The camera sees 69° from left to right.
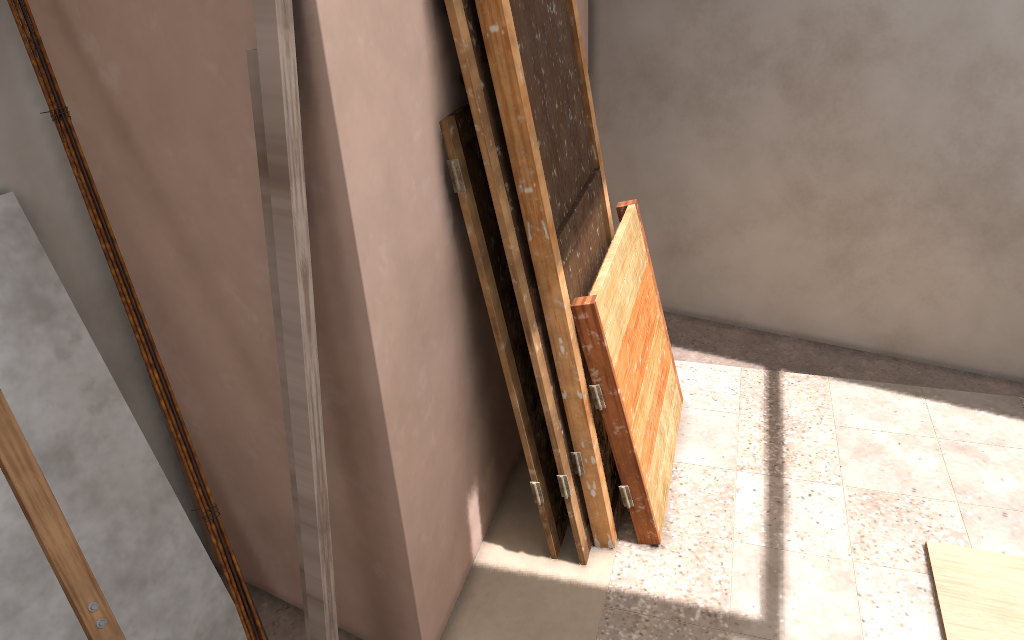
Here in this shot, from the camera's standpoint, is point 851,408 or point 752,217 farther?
point 752,217

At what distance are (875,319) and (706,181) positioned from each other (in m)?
0.816

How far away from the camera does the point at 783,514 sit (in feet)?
6.989

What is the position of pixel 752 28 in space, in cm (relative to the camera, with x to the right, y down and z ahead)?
(82.3, -99.7, 254.9)

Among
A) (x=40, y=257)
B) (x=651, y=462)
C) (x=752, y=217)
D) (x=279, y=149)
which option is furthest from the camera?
(x=752, y=217)

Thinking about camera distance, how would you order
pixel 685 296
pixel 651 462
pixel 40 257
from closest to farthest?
pixel 40 257, pixel 651 462, pixel 685 296

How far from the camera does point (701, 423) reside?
2514 millimetres

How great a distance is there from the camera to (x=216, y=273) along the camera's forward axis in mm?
1451

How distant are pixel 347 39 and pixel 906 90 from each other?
2.014 m

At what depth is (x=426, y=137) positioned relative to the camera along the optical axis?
1.456 metres

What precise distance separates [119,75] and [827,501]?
81.10 inches

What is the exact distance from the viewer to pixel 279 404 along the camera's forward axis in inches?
61.08

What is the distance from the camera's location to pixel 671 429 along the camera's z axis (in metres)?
2.357

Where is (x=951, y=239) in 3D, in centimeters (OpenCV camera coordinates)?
(150.1, -27.5, 254.4)

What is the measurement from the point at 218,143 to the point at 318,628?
913 millimetres

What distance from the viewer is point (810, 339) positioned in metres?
2.957

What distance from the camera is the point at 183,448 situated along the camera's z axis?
4.188 feet

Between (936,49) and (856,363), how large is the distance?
43.90 inches

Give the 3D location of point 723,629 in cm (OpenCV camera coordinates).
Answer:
(51.3, 75.1, 180.9)

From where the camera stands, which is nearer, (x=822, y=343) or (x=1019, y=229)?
(x=1019, y=229)

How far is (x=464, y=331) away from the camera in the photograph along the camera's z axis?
1.782 m

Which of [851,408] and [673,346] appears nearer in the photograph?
[851,408]

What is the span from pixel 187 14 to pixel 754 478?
6.295 ft
